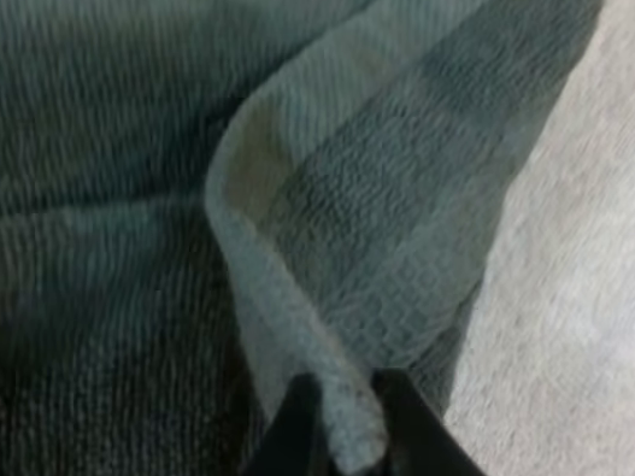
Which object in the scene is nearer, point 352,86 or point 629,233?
point 352,86

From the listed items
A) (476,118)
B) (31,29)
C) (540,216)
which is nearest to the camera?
(31,29)

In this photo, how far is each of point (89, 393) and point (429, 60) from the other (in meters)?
0.084

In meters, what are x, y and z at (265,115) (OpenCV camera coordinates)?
(-0.009, -0.021, 0.125)

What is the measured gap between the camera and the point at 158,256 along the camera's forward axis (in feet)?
0.396

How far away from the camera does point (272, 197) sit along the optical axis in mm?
127

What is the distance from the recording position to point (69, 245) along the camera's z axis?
0.115 meters

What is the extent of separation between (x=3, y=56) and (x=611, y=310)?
17.4 cm

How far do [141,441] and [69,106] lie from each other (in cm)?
5.4

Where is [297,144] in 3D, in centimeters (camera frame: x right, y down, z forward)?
(-0.4, -1.6, 12.9)

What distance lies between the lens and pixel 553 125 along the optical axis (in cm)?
18.7

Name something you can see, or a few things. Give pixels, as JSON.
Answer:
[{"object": "pale hem", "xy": [269, 304]}]

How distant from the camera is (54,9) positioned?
114 millimetres

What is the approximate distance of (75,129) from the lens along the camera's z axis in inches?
4.60

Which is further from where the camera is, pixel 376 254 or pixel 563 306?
pixel 563 306

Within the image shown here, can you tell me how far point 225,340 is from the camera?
0.123m

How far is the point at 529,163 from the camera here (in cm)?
17.7
